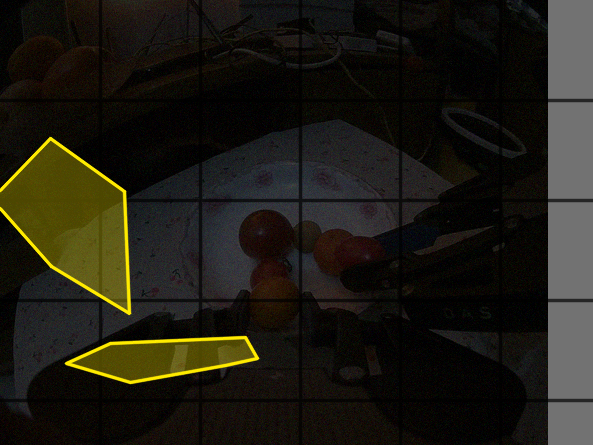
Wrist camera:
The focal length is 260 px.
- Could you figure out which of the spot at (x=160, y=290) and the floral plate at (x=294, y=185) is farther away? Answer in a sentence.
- In this photo, of the spot at (x=160, y=290) and the floral plate at (x=294, y=185), the more distant one is the floral plate at (x=294, y=185).
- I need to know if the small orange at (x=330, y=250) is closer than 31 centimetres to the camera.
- Yes
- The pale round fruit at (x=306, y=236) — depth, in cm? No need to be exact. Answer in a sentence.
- The photo places the pale round fruit at (x=306, y=236) at a depth of 20 centimetres.
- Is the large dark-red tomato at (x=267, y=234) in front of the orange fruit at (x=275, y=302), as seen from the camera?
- No
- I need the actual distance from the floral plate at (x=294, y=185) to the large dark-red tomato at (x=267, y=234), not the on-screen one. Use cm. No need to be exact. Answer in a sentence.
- Measured point to point, the floral plate at (x=294, y=185) and the large dark-red tomato at (x=267, y=234) are 10 centimetres apart.
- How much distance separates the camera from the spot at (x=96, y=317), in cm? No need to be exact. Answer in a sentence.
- From where the picture was taken, the spot at (x=96, y=317) is about 19 centimetres away.
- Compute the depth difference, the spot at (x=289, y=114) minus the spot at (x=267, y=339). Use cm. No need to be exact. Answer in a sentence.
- With the spot at (x=267, y=339) set to zero depth, the spot at (x=289, y=114) sits at 22 centimetres.
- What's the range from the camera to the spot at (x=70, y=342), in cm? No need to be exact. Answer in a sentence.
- Relative to the camera, the spot at (x=70, y=342) sits at a depth of 17 centimetres.
